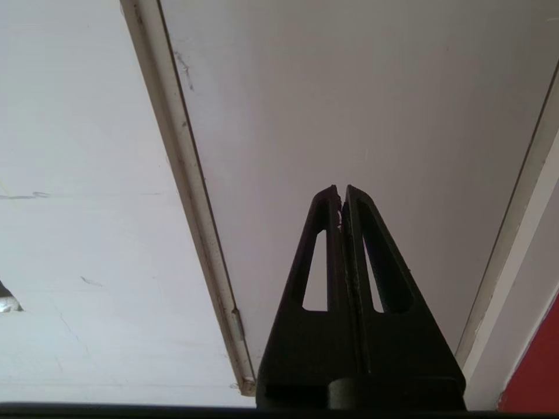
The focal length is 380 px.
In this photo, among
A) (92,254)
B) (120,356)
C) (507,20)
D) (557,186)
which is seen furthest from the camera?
(120,356)

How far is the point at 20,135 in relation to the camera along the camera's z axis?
56.9cm

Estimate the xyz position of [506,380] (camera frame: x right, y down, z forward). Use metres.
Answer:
(0.541, 0.406, 0.848)

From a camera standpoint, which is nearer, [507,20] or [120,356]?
[507,20]

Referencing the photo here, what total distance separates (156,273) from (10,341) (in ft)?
1.549

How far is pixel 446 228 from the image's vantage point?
25.34 inches

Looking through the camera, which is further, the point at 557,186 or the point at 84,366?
the point at 84,366

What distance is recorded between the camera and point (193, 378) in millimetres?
958

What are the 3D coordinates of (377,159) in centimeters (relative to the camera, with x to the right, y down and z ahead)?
(15.3, -7.7, 57.6)

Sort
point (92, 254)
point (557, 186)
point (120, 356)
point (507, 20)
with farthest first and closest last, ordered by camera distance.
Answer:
1. point (120, 356)
2. point (92, 254)
3. point (557, 186)
4. point (507, 20)

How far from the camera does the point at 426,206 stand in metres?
0.620

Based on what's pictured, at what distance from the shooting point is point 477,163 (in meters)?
0.563

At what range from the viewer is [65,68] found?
50.2 centimetres

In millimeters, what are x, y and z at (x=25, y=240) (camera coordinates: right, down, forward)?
(-446, 54, 699)

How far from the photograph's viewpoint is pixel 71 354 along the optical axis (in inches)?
36.39

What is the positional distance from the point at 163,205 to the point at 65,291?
0.334 m

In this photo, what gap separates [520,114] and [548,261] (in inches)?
11.02

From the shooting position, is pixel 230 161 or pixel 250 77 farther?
pixel 230 161

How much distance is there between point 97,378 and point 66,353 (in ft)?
0.378

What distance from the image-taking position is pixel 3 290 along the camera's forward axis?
2.819 feet

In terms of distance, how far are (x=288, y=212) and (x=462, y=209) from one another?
0.965 ft

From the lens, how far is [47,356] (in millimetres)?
940

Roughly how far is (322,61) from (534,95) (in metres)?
0.296
